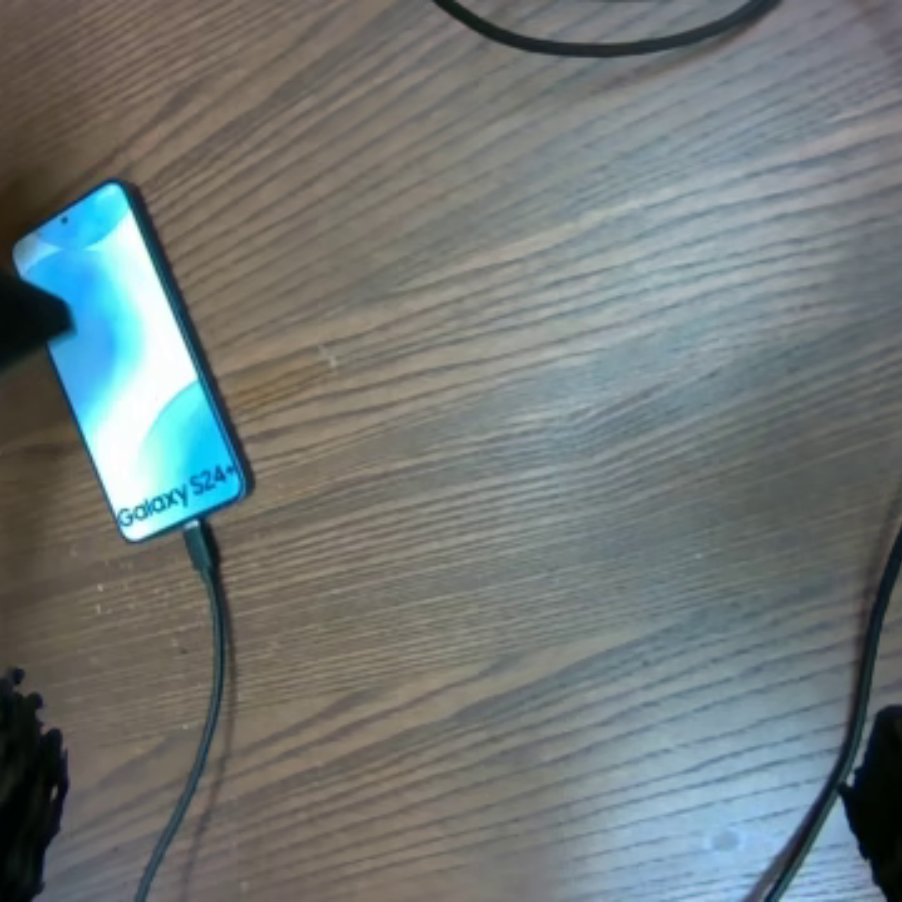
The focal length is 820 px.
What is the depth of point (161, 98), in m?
0.367
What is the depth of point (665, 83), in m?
0.307
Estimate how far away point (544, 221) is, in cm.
32.5
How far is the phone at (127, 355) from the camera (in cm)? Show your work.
Actual size ~ 15.6 cm
Edge pixels: (69, 208), (192, 520)
Apparent size = sqrt((192 - 69)**2 + (520 - 208)**2) = 335 px
Distance from the camera = focal length * actual size / apparent size = 820 * 15.6 / 335 = 38.2 cm
